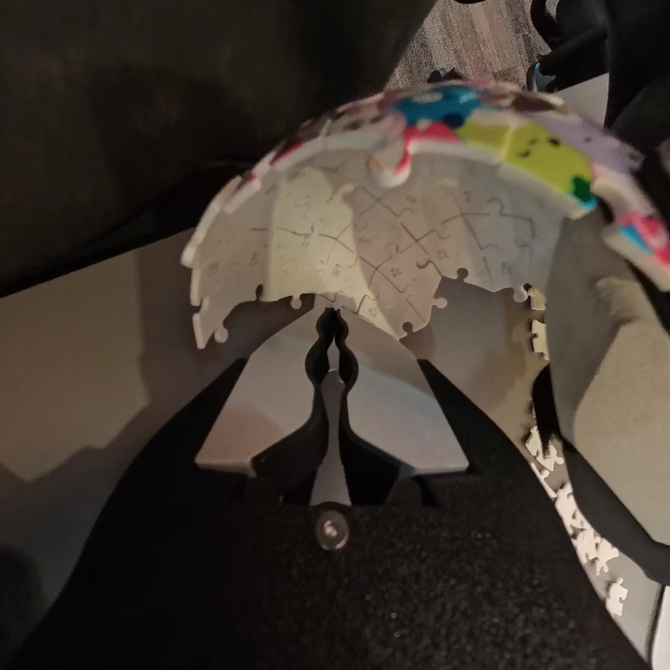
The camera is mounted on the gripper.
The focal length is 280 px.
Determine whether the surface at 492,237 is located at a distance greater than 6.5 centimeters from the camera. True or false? True.
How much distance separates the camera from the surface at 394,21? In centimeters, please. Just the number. 12.2
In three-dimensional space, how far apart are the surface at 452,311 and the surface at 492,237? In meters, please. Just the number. 0.082
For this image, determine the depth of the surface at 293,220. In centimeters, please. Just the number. 10.0
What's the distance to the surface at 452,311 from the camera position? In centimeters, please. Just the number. 18.4
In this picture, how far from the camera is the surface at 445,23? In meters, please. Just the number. 1.013
